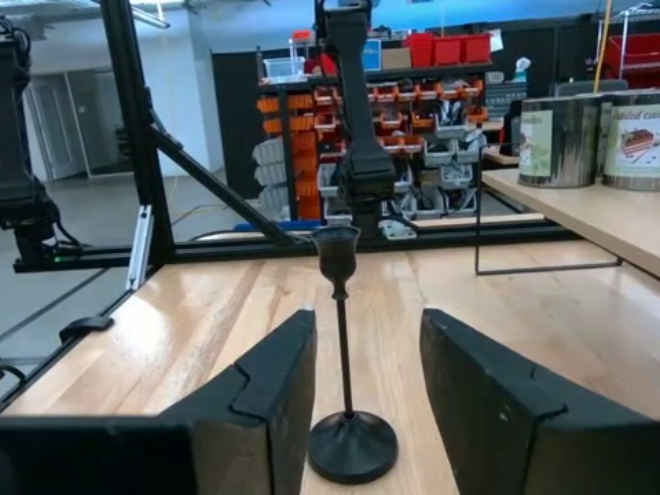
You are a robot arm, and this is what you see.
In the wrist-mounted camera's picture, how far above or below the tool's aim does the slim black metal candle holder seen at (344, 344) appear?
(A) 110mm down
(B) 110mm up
A
